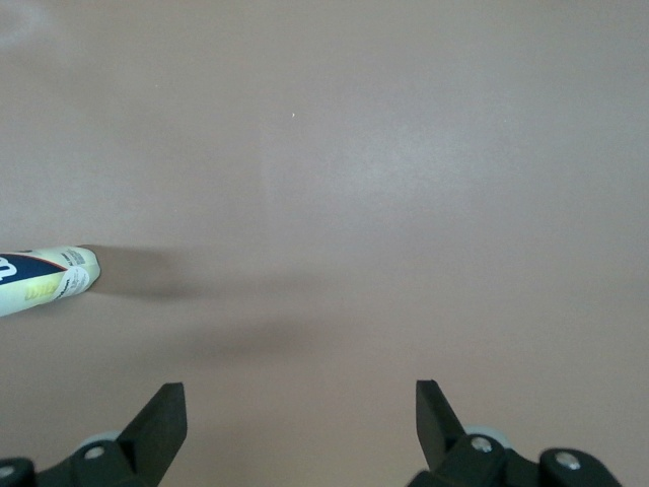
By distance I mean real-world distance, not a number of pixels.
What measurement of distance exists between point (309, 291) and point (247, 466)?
0.307 meters

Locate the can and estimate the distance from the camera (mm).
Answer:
(46, 279), 497 mm

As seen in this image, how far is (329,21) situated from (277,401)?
23.04 inches

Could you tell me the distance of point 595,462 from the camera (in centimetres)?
9.5

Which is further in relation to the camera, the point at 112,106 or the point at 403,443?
the point at 403,443

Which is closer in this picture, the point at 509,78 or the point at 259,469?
the point at 509,78

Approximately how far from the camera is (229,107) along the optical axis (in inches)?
23.05

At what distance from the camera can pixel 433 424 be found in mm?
123

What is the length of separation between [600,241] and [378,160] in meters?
0.362

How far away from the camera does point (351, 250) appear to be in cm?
60.1

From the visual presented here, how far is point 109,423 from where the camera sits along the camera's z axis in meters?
0.631

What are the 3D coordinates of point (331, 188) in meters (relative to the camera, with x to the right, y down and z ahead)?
(0.006, -0.086, 0.594)

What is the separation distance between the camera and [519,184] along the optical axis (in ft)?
1.931

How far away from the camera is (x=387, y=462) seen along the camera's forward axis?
0.630 metres

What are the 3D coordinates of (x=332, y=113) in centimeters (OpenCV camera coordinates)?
(0.8, -19.7, 58.4)

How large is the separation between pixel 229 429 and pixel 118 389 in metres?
0.191

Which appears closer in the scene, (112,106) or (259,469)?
(112,106)

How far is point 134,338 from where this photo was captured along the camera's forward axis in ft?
2.027
